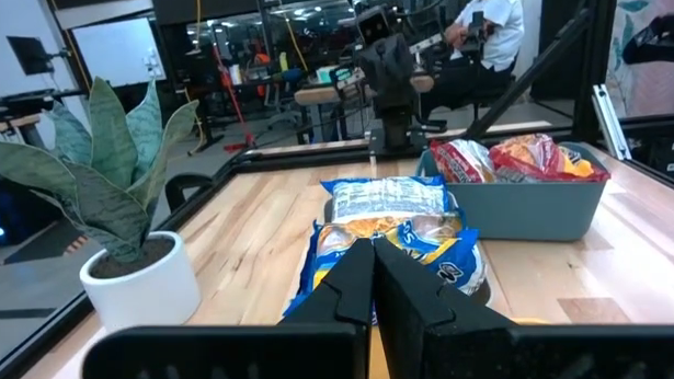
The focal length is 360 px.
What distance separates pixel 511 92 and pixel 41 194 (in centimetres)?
72.9

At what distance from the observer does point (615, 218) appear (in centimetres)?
43.4

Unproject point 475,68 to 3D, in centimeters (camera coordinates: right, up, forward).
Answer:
(85.6, 75.0, 219.7)

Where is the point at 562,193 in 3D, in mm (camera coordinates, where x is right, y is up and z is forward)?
(236, -4, 368)

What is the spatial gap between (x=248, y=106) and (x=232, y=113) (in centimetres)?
25.4

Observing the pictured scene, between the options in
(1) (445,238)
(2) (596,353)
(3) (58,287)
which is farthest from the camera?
(3) (58,287)

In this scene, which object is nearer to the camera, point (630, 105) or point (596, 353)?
point (596, 353)

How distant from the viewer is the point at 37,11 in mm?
4379

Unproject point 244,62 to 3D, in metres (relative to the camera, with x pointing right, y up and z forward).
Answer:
(-1.179, 1.618, 4.543)

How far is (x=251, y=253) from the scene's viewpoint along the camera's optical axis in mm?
479

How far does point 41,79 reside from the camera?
3601mm

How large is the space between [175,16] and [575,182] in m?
5.401

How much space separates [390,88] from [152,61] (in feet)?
17.516

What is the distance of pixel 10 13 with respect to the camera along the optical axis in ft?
13.151

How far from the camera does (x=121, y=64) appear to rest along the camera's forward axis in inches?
193.85

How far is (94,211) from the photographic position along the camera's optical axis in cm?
30.5

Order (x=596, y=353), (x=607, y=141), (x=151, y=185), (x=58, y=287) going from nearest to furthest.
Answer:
(x=596, y=353) → (x=151, y=185) → (x=607, y=141) → (x=58, y=287)

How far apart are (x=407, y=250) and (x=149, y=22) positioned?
568.4 cm

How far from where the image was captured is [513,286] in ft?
1.145

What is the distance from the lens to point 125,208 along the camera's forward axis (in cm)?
31.6

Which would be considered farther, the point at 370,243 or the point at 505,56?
the point at 505,56

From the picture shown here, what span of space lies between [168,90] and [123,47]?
0.815 meters

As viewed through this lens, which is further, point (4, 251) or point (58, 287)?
point (4, 251)
